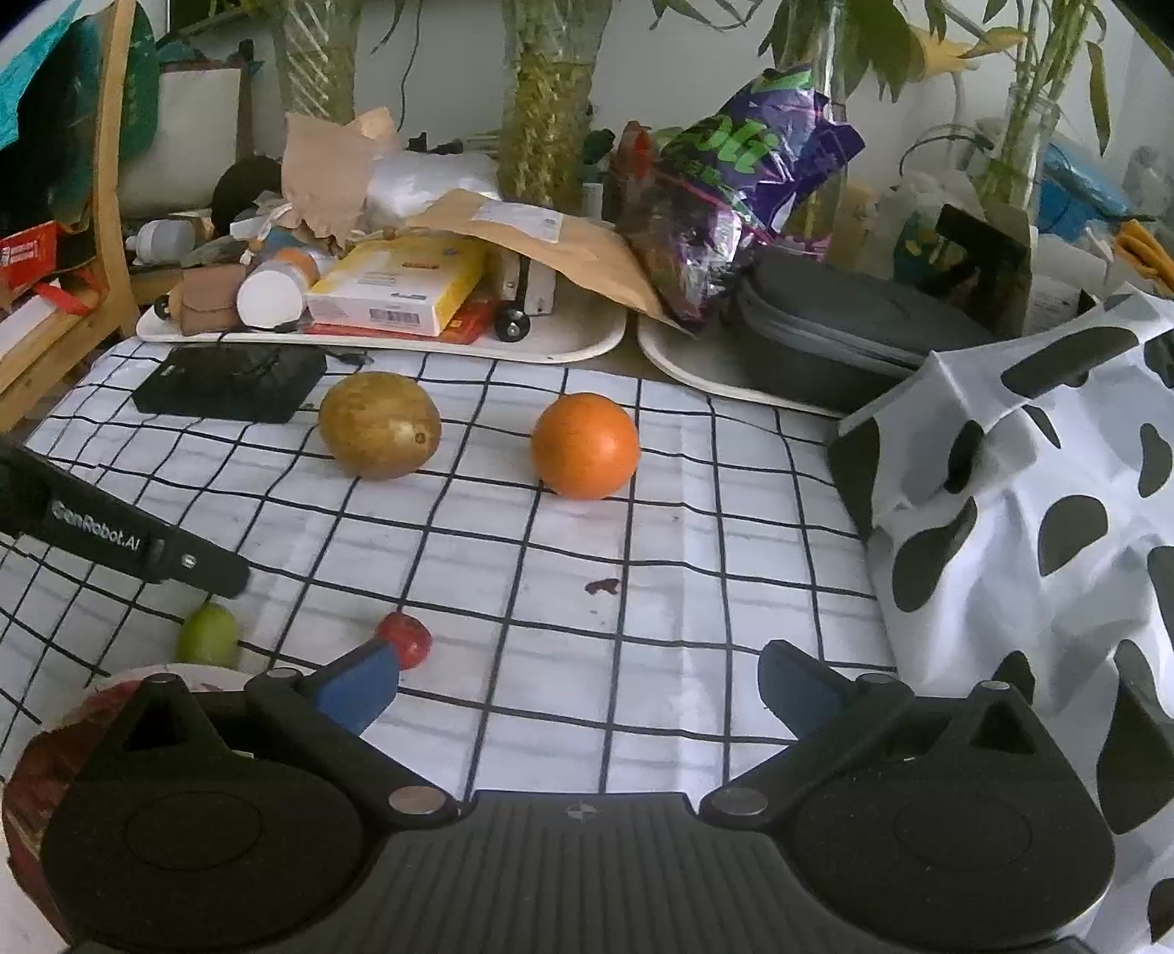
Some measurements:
The orange near x=585, y=445 is fixed. To meet it, should the cluttered white tray near x=585, y=326 go farther from the camera or closer to the camera? Reply with one of those two words.
=> closer
Does the cow-print fabric box near x=1009, y=488 have to shift right or left so it's in the horizontal middle of the photo?
=> left
Keeping the orange near x=585, y=445 where it is, which way must the cow-print fabric box near x=1009, y=488 be moved to reach it, right or left?
=> left
Hey, can you tell me if the orange near x=585, y=445 is narrower than 8 centimetres?
=> yep
Is the small red fruit near x=417, y=650 positioned on the right or on the left of the cow-print fabric box near x=1009, y=488, as seen in the image?
=> left
To drag the small red fruit near x=417, y=650 across to the cow-print fabric box near x=1009, y=488, does it go up or down in the image?
=> up
In screen terms, is the cow-print fabric box near x=1009, y=488 up or down from the cluttered white tray near x=585, y=326?
=> down
Which way across the photo must the cluttered white tray near x=585, y=326 be dragged so that it reaches the cow-print fabric box near x=1009, y=488? Answer right or left.
=> right
